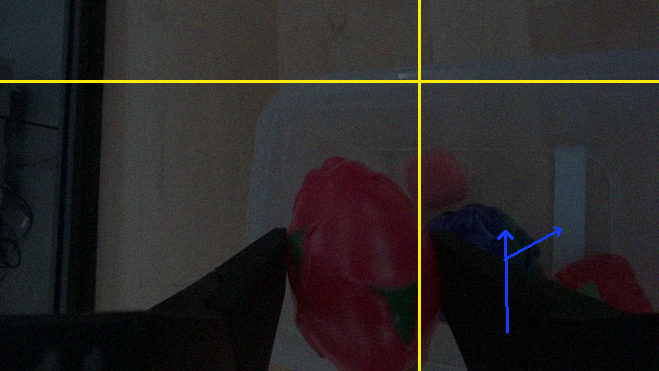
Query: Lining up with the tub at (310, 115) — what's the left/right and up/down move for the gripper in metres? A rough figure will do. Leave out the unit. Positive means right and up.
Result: -0.02, 0.03
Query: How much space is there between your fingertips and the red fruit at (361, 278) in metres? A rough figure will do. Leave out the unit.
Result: 0.03
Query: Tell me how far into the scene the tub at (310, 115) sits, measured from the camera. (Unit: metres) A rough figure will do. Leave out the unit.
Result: 0.18
